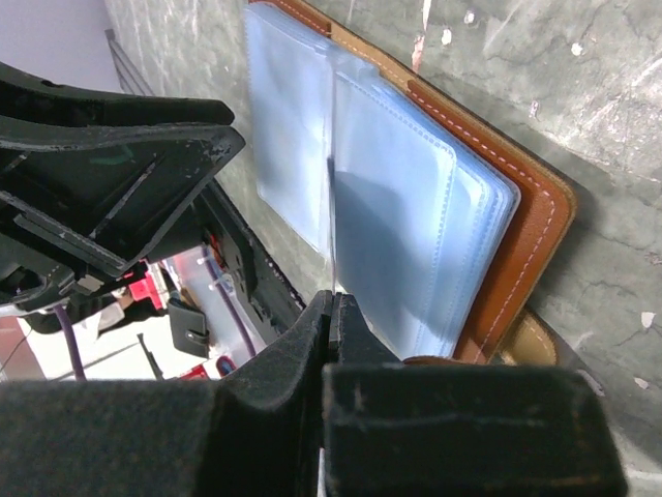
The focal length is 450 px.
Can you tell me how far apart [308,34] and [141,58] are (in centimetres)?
36.5

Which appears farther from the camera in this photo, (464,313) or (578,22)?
(464,313)

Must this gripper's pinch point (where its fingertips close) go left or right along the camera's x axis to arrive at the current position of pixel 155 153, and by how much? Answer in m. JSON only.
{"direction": "left", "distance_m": 0.080}

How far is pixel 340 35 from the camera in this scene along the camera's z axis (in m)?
0.146

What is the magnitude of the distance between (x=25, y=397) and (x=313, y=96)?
139 mm

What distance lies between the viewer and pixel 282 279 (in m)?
0.314

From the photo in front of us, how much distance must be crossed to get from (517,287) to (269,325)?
0.282 metres

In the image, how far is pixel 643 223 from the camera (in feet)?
0.282

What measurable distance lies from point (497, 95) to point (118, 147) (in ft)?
0.520

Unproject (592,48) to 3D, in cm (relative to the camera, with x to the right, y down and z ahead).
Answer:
(5.0, -3.8, 8.3)

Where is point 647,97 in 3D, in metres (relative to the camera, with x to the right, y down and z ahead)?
(0.057, -0.027, 0.077)

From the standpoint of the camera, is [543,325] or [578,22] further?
[543,325]

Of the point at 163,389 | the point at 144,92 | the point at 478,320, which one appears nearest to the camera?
the point at 163,389

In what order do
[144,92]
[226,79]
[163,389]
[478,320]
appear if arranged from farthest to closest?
[144,92] > [226,79] > [478,320] > [163,389]

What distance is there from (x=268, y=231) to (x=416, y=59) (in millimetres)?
194

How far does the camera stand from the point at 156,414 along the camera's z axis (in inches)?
1.32

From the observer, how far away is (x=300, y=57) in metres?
0.155

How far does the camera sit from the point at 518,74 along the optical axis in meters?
0.098

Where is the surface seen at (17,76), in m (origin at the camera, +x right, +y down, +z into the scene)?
(-0.137, -0.075, 0.201)

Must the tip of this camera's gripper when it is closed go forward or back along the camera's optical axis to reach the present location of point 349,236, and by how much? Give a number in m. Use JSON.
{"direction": "forward", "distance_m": 0.021}

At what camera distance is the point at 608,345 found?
10.3cm

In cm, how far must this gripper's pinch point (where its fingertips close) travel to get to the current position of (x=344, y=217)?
3.5

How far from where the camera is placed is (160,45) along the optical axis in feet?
1.201

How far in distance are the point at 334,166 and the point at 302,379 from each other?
0.098m

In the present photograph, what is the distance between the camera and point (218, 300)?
1.921 ft

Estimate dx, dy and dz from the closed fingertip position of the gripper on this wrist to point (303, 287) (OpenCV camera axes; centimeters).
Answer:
(-1.9, 0.6, 13.4)

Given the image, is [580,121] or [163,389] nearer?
[163,389]
